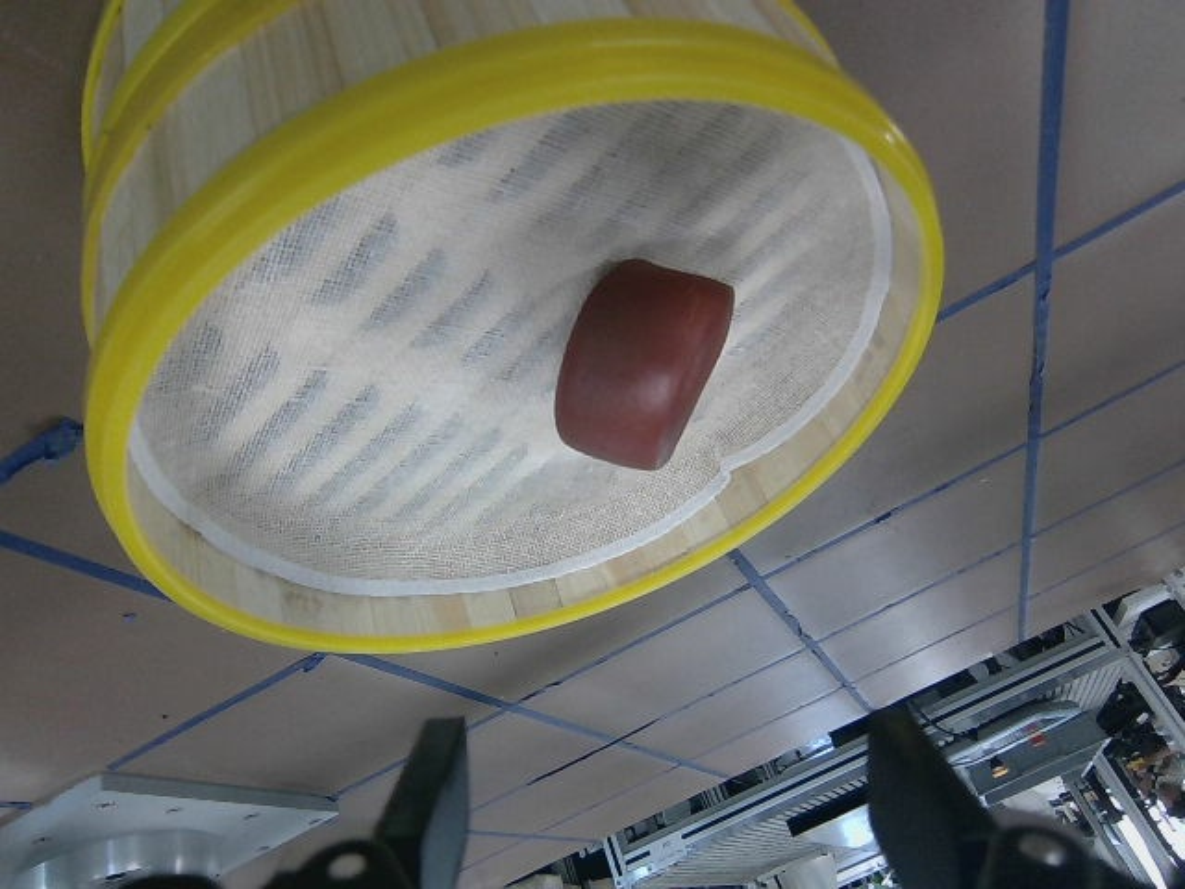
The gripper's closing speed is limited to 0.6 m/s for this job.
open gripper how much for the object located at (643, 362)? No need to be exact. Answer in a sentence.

I'd put it at 42 mm.

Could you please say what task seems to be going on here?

The gripper seems to be picking up or placing a reddish-brown object in a round, cloth-lined steamer basket.

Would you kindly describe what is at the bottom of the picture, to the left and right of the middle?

Those are the dark, blurry fingers of the gripper.

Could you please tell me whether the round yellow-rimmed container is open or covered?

The round container is open at the top, with no lid on it.

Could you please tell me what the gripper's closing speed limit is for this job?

The gripper's closing speed limit is 0.6 m/s.

